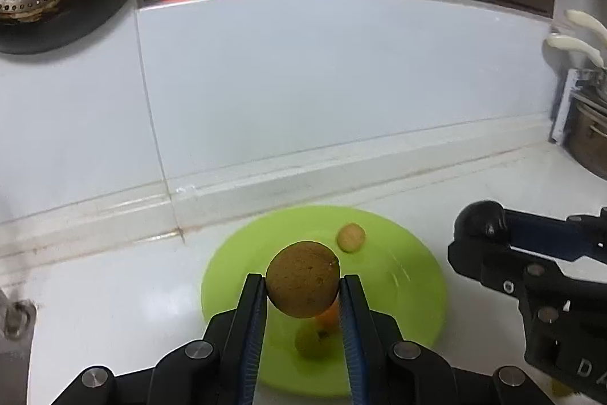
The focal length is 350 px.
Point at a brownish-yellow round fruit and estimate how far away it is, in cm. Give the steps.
Pixel: (304, 272)
Edges: (302, 241), (302, 318)
Apparent size = 318 - 241 = 77 px
Actual size ≈ 2.6 cm
Distance = focal length × actual size / apparent size = 350 × 2.6 / 77 = 11.8 cm
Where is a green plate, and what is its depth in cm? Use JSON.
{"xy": [399, 272], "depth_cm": 32.0}
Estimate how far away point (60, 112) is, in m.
0.277
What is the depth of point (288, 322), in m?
0.283
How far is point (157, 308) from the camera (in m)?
0.296
